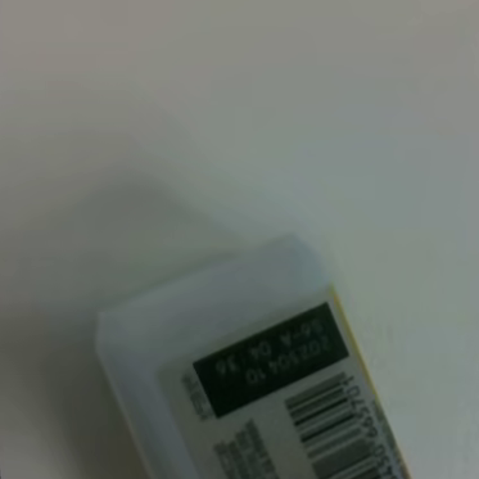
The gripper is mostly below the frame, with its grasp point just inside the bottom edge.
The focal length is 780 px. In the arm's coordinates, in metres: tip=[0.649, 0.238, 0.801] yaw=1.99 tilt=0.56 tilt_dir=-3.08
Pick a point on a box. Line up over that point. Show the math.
Box: at (279, 470)
Going straight down, the gripper lands at: (310, 470)
Gap right in the image ~ -0.005 m
Gap up in the image ~ 0.000 m
Image right, in the arm's axes = (cos(yaw), sin(yaw)) = (cos(1.99), sin(1.99)) = (-0.407, 0.913)
Image up, in the arm's axes = (-sin(yaw), cos(yaw)) = (-0.913, -0.407)
Move = gap right * image right + gap up * image up = -0.005 * (-0.407, 0.913) + 0.000 * (-0.913, -0.407) = (0.002, -0.005) m
Target = tip + move = (0.649, 0.238) + (0.002, -0.005) = (0.651, 0.233) m
Length of the move = sqrt(0.002**2 + (-0.005)**2) = 0.005 m
Lined up to begin with (within 0.02 m)? 0.005 < 0.02, so yes
